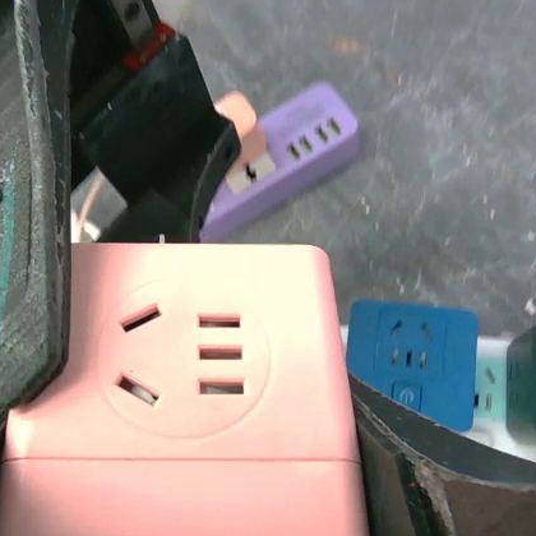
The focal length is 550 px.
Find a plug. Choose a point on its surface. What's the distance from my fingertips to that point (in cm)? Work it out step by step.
Where the fingertips would meet: pixel (184, 357), depth ~ 15.0 cm
Plug: pixel (183, 471), depth ~ 8.6 cm
Ahead = object depth - fingertip depth = 8.6 - 15.0 = -6.4 cm
Right of the fingertips ~ 0.1 cm
Down from the fingertips ~ 1.1 cm
Total distance = sqrt(ahead**2 + right**2 + down**2) = sqrt((-6.4)**2 + 0.1**2 + 1.1**2) = 6.5 cm
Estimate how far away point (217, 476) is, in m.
0.09
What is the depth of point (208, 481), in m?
0.09
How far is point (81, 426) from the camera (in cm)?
9.0
